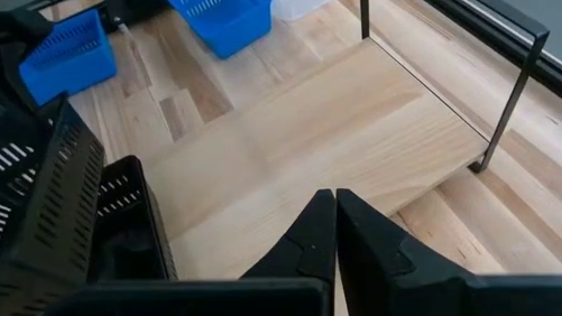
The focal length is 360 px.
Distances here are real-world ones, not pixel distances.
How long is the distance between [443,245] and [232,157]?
22.5cm

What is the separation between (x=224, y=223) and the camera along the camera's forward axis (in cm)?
35.0

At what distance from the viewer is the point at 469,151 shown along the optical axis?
1.082ft

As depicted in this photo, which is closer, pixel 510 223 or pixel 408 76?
pixel 510 223

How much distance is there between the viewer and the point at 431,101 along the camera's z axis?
1.208 ft

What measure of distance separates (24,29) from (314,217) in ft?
0.897

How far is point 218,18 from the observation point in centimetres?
60.2

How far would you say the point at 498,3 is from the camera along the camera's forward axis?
236 millimetres

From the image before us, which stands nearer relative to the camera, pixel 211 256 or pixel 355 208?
pixel 355 208

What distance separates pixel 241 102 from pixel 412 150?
0.239 metres

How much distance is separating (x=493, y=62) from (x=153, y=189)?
0.425 metres

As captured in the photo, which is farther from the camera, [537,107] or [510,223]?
[537,107]

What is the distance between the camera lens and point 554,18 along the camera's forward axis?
1.680 meters

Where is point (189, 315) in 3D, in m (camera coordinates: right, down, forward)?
(-0.009, 0.015, 0.036)

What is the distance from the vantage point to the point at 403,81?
0.390m

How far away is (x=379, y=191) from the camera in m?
0.332

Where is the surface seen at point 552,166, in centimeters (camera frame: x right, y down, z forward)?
(27.4, 0.9, 34.8)

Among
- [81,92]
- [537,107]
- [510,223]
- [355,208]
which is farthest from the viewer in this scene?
[81,92]

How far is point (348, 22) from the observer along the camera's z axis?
526 mm

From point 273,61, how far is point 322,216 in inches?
18.17

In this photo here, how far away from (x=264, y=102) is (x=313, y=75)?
0.218 feet

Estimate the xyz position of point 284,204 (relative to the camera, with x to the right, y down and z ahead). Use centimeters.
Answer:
(0.4, 4.4, 34.6)

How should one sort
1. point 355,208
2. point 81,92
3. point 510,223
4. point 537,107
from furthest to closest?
point 81,92 → point 537,107 → point 510,223 → point 355,208
